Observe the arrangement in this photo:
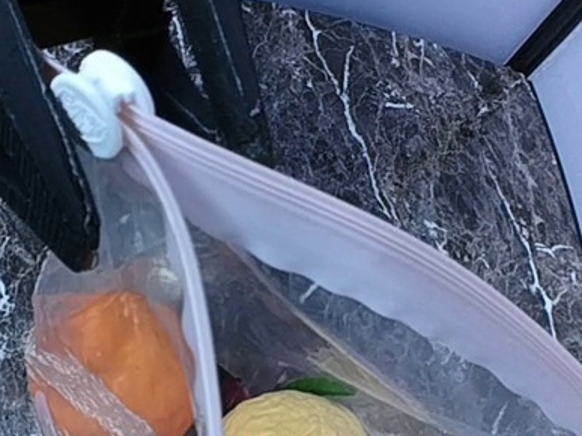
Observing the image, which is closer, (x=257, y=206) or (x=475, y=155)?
(x=257, y=206)

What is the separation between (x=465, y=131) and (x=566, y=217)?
17.0 centimetres

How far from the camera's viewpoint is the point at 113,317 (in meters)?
0.196

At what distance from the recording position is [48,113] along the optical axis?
7.3 cm

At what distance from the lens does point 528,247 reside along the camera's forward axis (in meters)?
0.545

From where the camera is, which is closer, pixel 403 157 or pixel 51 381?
pixel 51 381

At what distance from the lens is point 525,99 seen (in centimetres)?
67.5

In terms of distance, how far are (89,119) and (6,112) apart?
0.013 metres

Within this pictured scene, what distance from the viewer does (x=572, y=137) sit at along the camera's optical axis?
0.652m

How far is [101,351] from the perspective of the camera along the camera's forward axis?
19.3cm

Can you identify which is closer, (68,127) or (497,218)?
(68,127)

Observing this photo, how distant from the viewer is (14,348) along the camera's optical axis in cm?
32.8

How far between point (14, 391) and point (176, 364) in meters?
0.201

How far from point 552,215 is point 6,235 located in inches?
23.25

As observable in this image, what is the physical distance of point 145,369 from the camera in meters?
0.193

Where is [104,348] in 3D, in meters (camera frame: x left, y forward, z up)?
(0.075, 0.193, -0.052)

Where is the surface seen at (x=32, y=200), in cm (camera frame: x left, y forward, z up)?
(4.4, 8.0, 0.4)

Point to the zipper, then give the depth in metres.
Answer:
[205, 358], 0.076 metres
